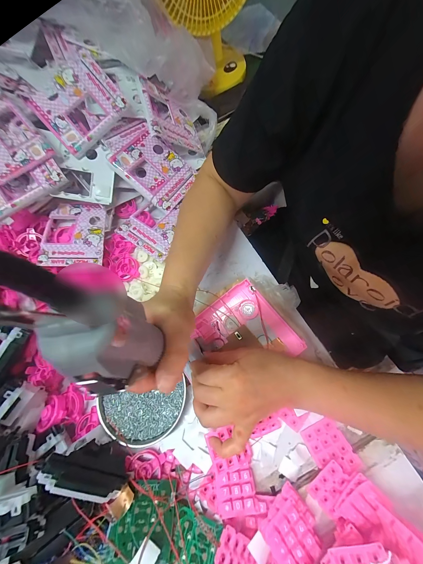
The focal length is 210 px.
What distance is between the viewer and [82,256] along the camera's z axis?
390 millimetres

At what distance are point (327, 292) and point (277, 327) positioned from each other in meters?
0.162

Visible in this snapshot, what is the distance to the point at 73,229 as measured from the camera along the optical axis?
41.2 cm

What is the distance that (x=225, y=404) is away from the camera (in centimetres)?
22.8

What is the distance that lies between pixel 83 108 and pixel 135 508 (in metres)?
0.638

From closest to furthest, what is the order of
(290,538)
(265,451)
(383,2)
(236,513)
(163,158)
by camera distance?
(383,2) → (290,538) → (236,513) → (265,451) → (163,158)

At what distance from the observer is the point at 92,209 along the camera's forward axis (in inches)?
16.70

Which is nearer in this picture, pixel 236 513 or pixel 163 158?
pixel 236 513

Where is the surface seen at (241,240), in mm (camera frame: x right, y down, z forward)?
(58, -81, 407)

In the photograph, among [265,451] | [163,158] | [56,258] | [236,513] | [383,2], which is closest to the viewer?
[383,2]

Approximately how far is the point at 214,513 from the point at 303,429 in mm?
157

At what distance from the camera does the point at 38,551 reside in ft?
0.753

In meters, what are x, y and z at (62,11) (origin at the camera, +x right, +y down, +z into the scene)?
(-0.245, -0.443, 0.344)

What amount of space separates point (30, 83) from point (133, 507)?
701mm

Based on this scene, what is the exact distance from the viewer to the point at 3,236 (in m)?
0.413

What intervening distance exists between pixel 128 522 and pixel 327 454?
261 millimetres

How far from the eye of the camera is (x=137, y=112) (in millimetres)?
418

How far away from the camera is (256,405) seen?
0.228m

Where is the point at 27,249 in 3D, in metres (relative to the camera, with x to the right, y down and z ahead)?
(-0.358, -0.063, 0.410)

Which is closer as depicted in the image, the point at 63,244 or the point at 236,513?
the point at 236,513

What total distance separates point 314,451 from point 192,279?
11.30 inches

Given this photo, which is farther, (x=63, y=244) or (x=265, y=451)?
(x=63, y=244)

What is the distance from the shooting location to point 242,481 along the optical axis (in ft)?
0.915
